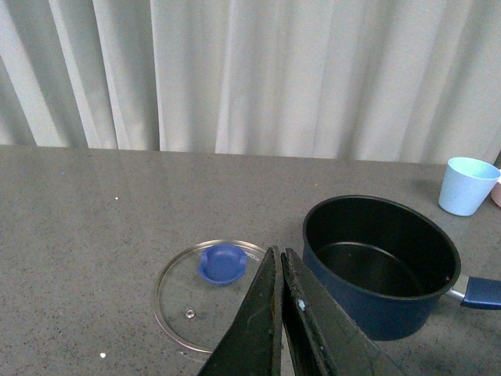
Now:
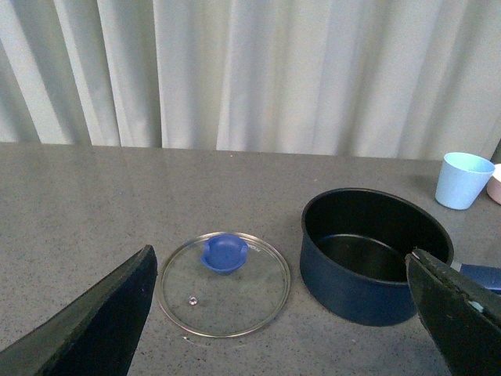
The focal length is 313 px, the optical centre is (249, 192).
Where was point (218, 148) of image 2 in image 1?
[216, 151]
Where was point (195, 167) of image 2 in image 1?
[193, 170]
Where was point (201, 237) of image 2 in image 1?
[199, 245]
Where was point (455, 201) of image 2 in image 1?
[460, 207]
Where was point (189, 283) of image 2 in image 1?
[187, 294]
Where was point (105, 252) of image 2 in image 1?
[100, 261]
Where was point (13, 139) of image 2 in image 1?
[8, 142]
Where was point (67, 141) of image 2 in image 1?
[63, 144]
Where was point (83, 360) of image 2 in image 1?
on the gripper
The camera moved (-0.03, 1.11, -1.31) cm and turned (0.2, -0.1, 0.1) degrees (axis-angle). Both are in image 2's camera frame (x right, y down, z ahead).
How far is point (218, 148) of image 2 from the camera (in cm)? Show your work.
Match in image 1: (216, 151)
Lens distortion: small
Without the rotation = (216, 151) rotated by (-0.2, 0.1, -0.1) degrees = (216, 152)
Shift in y = 152 - 148 = 4 px, too small to triangulate
Depth ≈ 72.7 cm
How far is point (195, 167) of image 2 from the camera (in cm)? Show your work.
Match in image 1: (193, 170)
Lens distortion: small
Without the rotation = (193, 170) rotated by (-0.2, 0.1, -0.1) degrees = (194, 171)
Shift in y = 171 - 167 = 4 px, too small to triangulate
Depth ≈ 67.7 cm
